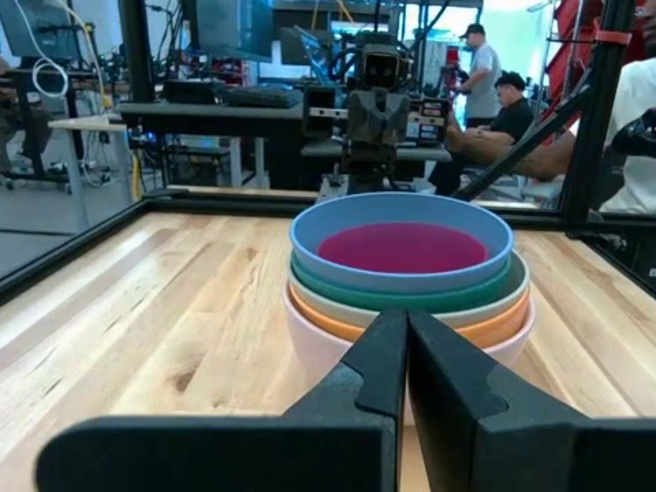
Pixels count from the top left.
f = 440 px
camera range to the point at column 32, row 140: 4.01m
camera range to the point at column 381, row 340: 0.08m
camera range to the point at column 105, row 186: 4.10m
camera range to the point at column 101, row 339: 0.42m
camera range to the point at column 78, row 207: 3.06m
camera range to the point at column 67, row 111: 3.82m
viewer distance to the point at column 122, row 252: 0.62m
distance from the point at column 67, row 111 to the point at column 101, row 339: 4.08m
